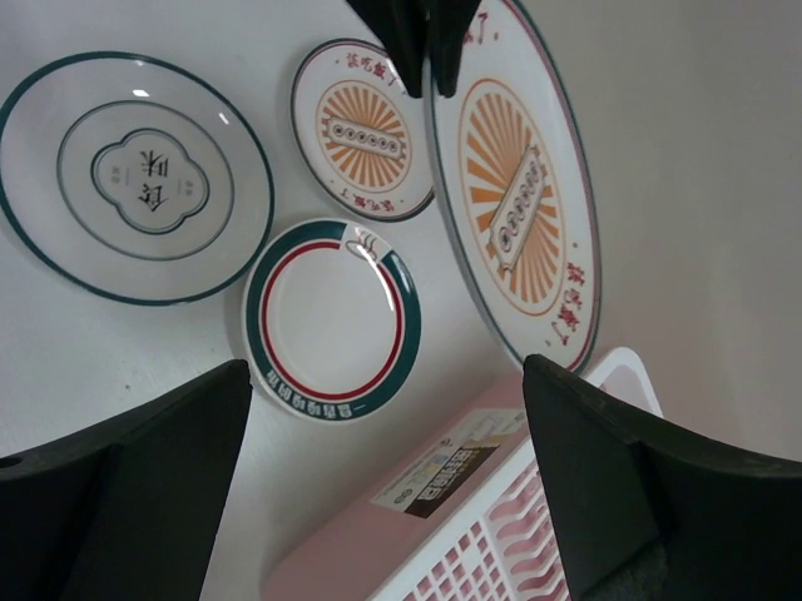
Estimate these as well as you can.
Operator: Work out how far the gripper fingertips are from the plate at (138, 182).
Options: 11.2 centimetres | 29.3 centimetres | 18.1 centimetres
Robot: 29.3 centimetres
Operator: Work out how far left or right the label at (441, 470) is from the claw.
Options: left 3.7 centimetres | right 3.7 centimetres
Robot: right 3.7 centimetres
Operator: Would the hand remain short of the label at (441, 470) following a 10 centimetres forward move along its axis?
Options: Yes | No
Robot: No
